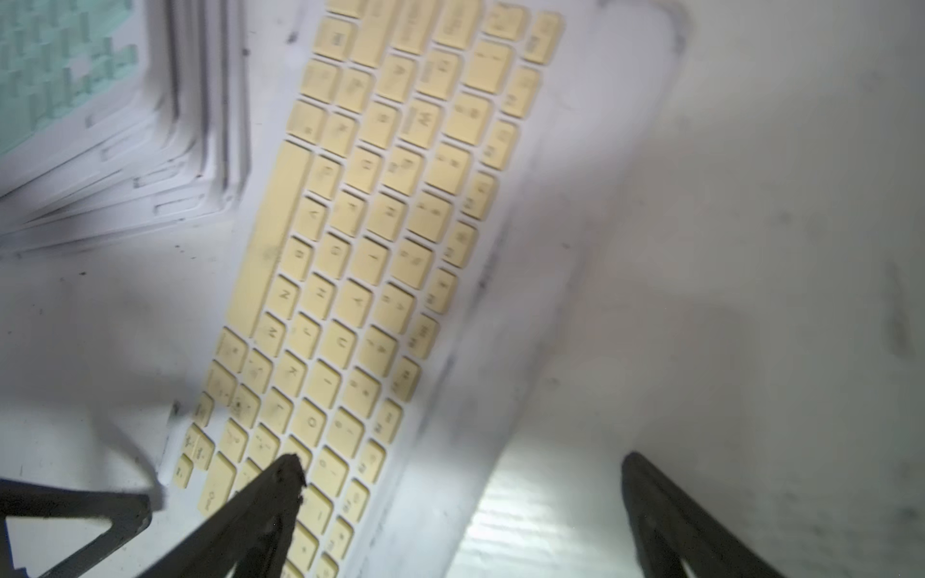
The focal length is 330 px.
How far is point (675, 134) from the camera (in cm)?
9.5
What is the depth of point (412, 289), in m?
0.12
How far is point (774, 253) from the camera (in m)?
0.09
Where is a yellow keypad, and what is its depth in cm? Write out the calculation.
Position in the image: (361, 394)
Endpoints: (353, 411), (368, 375)
Apparent size = sqrt((368 - 353)**2 + (411 - 375)**2) = 39 px
Real size ~ 1.5 cm
Distance = focal length * real size / apparent size = 330 * 1.5 / 39 = 12.7 cm
